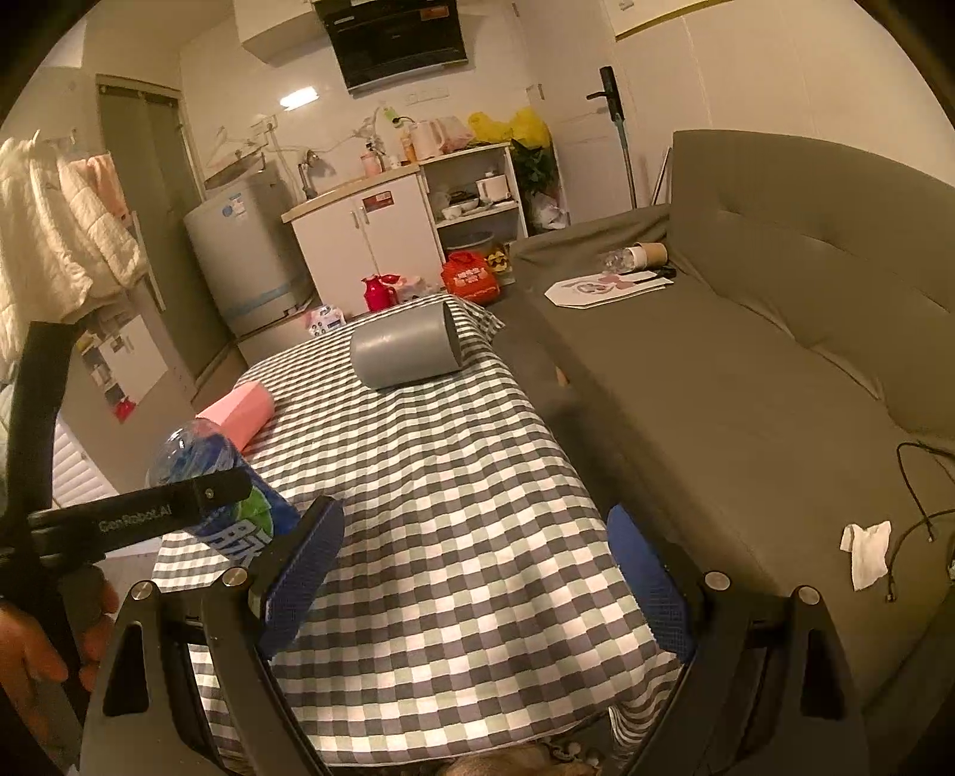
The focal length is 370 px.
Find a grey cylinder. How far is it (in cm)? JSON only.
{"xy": [409, 346], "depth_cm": 34.1}
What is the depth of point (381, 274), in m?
1.835
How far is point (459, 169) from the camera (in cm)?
180.1
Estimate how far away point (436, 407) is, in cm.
33.4
